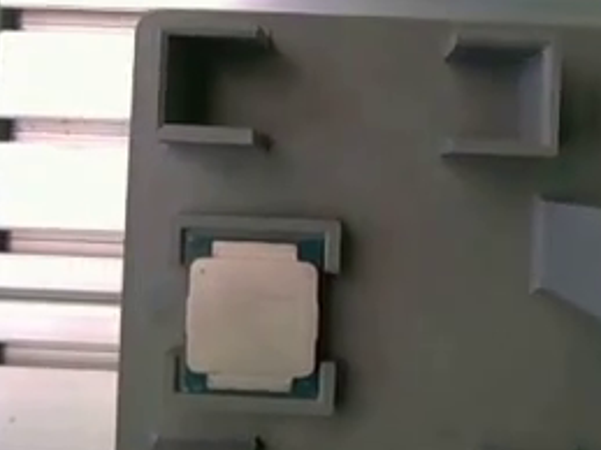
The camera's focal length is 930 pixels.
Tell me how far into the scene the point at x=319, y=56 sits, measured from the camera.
31.9 centimeters

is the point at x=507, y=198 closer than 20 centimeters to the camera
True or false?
false

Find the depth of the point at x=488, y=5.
32.2 centimeters

